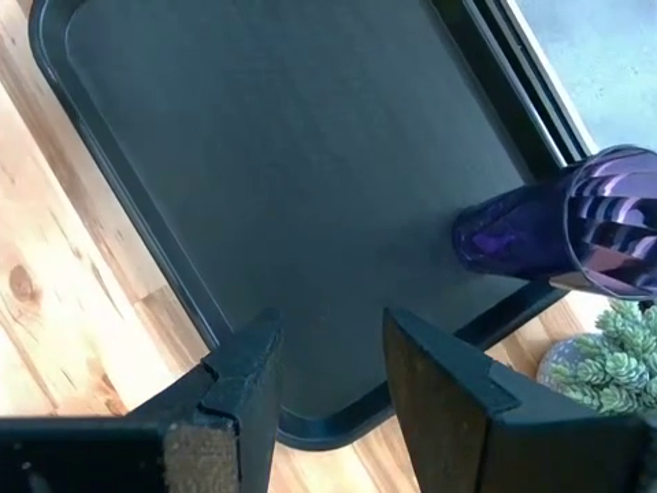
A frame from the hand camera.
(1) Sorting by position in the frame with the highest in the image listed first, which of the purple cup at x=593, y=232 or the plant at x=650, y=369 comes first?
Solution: the purple cup
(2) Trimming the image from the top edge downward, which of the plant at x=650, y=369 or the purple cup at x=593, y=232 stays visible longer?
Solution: the plant
